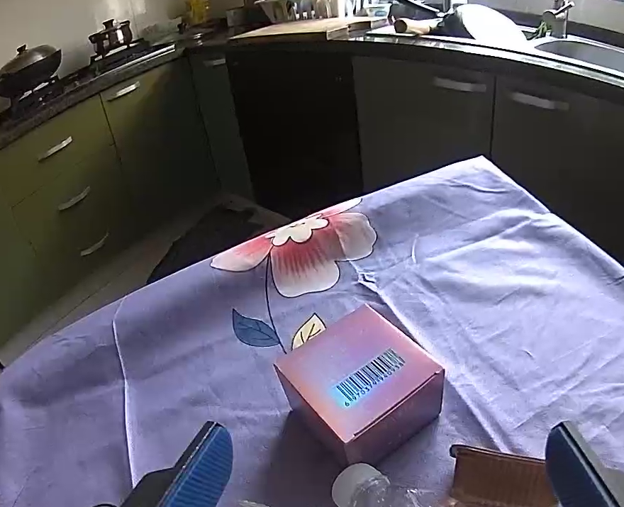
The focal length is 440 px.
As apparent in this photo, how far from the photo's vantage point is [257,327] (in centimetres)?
37.0

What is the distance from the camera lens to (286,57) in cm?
120.6

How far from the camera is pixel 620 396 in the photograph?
0.813ft

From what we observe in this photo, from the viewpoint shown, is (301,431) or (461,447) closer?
(461,447)

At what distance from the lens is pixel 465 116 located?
89.2cm

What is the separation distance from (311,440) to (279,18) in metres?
1.557

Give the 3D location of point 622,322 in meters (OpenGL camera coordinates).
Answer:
(0.262, -0.052, -0.299)

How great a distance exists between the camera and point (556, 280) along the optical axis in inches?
13.89

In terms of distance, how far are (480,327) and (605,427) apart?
12.9 cm

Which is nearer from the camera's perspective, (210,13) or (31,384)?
(31,384)

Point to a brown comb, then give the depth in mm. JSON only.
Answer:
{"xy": [502, 481], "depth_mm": 177}

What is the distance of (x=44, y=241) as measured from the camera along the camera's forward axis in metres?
1.442

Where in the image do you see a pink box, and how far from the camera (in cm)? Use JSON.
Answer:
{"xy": [360, 392], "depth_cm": 23.9}

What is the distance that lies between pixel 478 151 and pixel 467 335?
0.706 meters

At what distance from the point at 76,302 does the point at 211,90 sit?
0.987m

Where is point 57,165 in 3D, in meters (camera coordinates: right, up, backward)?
(-0.945, 0.348, -1.396)

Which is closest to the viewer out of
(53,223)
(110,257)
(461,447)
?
(461,447)

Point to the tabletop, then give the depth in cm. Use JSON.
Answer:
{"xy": [534, 275], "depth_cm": 36.3}

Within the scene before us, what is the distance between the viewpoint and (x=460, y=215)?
443mm

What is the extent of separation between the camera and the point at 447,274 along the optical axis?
38.1 centimetres

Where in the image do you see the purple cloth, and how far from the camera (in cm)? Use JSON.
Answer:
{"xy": [108, 388], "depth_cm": 33.9}
